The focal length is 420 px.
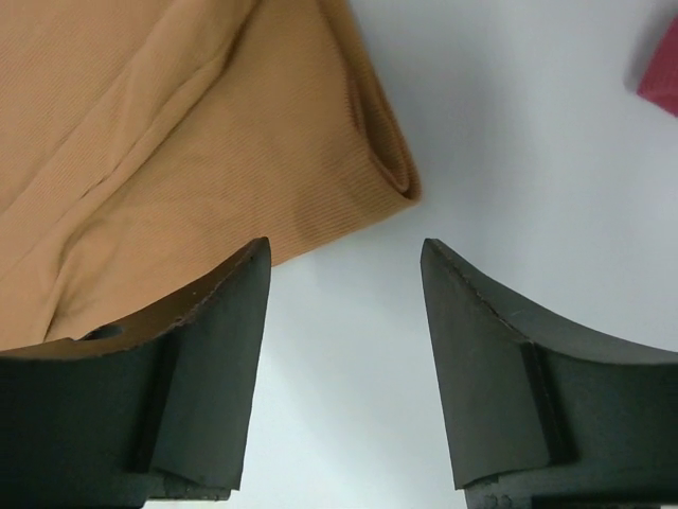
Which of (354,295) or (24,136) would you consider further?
(24,136)

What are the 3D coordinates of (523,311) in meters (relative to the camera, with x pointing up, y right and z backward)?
(-0.011, 0.037, -0.084)

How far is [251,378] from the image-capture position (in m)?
0.121

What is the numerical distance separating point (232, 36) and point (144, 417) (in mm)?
161

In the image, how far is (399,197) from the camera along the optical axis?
6.40 inches

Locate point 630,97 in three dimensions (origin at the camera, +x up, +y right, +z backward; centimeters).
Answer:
(5.0, 9.0, -12.8)

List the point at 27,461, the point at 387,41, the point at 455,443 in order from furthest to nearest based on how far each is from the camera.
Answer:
the point at 387,41, the point at 455,443, the point at 27,461

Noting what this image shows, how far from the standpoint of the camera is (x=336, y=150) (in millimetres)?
168

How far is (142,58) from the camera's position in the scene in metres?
0.194

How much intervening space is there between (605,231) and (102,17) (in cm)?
23.9

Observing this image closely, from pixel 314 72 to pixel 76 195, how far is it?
16.4 centimetres

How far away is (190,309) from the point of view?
8.4 centimetres

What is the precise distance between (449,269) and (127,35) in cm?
18.9

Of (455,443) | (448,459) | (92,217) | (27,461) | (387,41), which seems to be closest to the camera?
(27,461)

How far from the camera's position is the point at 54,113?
22.7cm

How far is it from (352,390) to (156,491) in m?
0.136

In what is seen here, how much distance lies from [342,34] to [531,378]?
0.142m

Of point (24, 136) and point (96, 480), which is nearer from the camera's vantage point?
point (96, 480)

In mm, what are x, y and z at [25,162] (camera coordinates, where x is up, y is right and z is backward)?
(57, -192, -247)

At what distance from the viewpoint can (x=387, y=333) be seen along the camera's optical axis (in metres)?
0.184

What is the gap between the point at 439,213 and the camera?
16.2 cm

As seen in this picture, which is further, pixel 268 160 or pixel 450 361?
pixel 268 160

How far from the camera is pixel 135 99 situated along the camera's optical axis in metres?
0.202
